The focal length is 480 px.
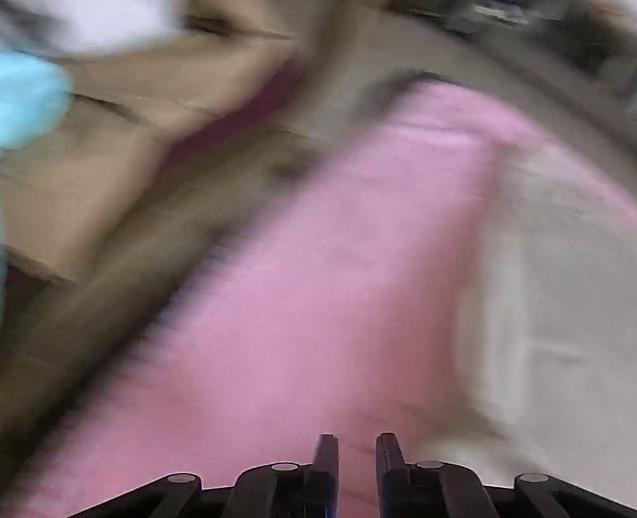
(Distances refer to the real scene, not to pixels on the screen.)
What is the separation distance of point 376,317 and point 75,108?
7.27 inches

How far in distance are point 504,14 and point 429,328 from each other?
85.59 inches

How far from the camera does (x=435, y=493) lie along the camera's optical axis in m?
0.09

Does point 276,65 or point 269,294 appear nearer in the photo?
point 269,294

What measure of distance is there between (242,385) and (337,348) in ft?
0.17

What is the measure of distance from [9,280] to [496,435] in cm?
23.2

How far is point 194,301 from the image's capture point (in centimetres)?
22.6

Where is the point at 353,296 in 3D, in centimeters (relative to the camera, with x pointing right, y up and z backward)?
(1.8, -2.0, -25.5)

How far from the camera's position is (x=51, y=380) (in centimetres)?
17.1

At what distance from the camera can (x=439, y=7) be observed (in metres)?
1.99

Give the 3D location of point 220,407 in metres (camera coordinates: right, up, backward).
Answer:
(-0.043, -0.061, -0.192)

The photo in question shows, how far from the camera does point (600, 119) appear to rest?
195.2cm

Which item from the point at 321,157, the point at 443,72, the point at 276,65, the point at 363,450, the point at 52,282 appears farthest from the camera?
the point at 443,72

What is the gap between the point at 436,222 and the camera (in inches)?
12.64

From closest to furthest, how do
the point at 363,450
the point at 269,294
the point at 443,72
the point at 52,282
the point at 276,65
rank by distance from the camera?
the point at 52,282 < the point at 363,450 < the point at 269,294 < the point at 276,65 < the point at 443,72

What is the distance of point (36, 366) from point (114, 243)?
61 mm

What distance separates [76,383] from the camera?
18.2cm

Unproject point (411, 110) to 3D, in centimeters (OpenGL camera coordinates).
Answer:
(8.4, 14.3, -43.4)

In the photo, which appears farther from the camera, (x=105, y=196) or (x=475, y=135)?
(x=475, y=135)

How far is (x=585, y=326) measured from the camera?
29.9cm

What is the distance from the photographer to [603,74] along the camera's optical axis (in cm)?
177.2

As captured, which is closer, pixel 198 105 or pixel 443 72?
pixel 198 105

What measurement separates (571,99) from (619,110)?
24.2 cm
